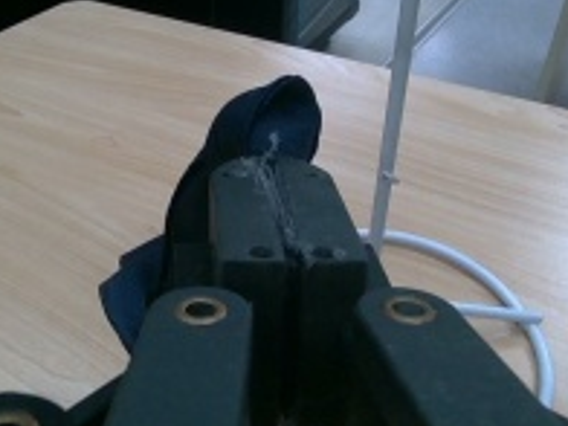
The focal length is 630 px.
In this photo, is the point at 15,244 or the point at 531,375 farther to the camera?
the point at 15,244

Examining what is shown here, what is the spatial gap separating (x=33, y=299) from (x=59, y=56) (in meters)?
0.272

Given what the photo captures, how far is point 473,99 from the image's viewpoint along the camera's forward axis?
17.90 inches

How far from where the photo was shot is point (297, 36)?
5.529 feet

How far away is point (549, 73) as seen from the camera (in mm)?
1495

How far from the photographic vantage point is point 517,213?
35.9 centimetres

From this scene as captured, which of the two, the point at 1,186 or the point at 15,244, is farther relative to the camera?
the point at 1,186

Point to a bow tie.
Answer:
[262,143]

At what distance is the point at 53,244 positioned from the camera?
0.323m

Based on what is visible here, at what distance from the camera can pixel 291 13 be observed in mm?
1582

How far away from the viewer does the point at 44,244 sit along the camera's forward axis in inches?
12.72

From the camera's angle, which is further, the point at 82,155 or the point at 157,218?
the point at 82,155

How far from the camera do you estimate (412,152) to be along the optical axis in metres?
0.402

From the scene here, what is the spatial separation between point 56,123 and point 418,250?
0.829 feet

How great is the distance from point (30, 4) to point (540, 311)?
1.253m

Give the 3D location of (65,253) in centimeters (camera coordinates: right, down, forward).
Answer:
(-11.4, 2.1, 31.9)

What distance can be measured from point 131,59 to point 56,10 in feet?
0.462

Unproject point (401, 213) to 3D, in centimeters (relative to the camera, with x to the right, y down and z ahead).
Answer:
(6.3, 0.0, 35.5)
